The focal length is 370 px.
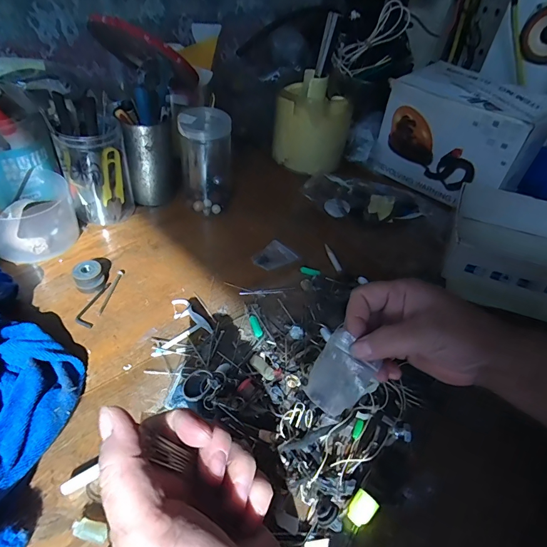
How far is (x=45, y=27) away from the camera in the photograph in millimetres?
467

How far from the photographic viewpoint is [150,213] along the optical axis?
513 mm

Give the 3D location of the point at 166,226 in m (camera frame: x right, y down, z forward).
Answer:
(-0.139, -0.061, 0.484)

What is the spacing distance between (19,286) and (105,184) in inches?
5.77

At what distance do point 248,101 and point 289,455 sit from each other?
57.7 centimetres

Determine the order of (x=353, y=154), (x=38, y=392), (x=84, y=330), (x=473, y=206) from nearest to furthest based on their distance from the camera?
(x=38, y=392), (x=84, y=330), (x=473, y=206), (x=353, y=154)

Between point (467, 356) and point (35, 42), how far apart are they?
1.944 ft

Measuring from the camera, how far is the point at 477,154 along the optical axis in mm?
510

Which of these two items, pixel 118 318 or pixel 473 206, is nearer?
pixel 118 318

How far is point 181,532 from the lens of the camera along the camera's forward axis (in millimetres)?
139

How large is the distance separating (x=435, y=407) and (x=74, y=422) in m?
0.302

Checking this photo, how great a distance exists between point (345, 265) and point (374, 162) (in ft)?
0.848

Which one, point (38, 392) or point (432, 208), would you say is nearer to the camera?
point (38, 392)

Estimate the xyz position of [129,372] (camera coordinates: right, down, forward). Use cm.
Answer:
(-12.9, 8.9, 33.4)

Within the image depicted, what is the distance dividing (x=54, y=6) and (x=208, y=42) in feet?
0.627

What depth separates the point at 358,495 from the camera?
0.261 metres

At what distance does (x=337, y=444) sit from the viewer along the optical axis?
296 mm

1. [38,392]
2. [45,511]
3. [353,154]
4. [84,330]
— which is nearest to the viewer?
[45,511]

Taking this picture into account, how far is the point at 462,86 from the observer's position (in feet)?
1.778

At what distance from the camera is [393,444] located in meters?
0.299

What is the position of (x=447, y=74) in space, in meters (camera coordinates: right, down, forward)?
(0.266, -0.303, 0.566)

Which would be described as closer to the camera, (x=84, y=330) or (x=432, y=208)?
(x=84, y=330)

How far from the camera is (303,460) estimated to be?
28.0 centimetres
